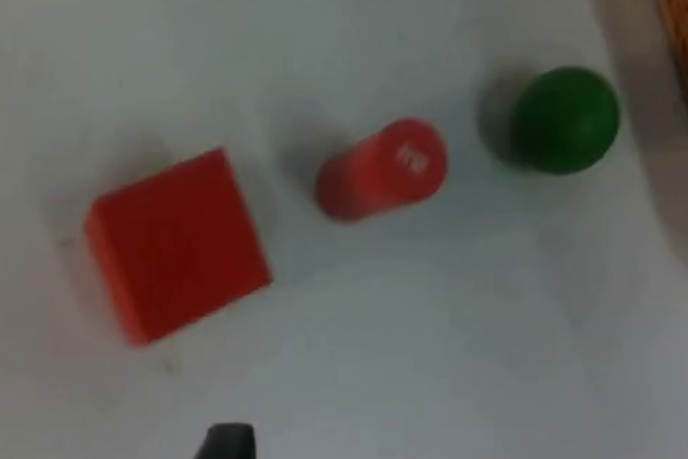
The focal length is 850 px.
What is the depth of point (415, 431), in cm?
35.3
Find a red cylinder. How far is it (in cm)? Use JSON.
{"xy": [384, 168], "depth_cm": 28.5}
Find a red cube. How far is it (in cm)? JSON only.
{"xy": [177, 246], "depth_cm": 27.8}
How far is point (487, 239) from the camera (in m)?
0.375
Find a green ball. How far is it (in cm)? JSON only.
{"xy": [567, 120], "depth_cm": 35.0}
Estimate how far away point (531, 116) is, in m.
0.360
